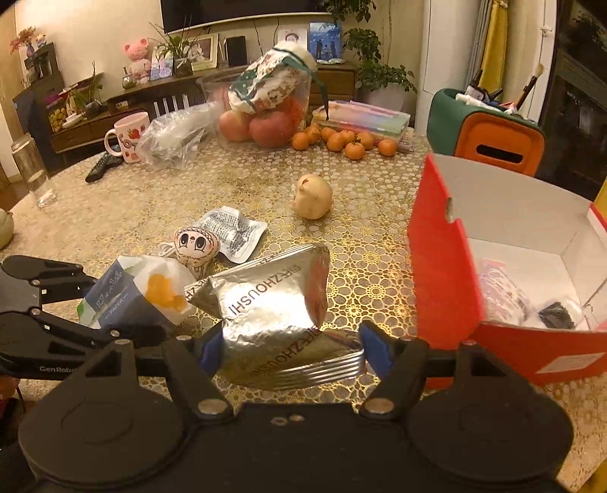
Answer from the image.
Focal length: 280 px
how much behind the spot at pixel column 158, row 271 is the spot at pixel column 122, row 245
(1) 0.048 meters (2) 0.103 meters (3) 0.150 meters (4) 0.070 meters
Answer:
3
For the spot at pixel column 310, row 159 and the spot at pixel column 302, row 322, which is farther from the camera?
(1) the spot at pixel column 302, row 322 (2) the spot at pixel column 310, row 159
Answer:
2
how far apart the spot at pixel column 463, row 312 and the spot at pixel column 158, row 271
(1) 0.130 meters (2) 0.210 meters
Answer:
2
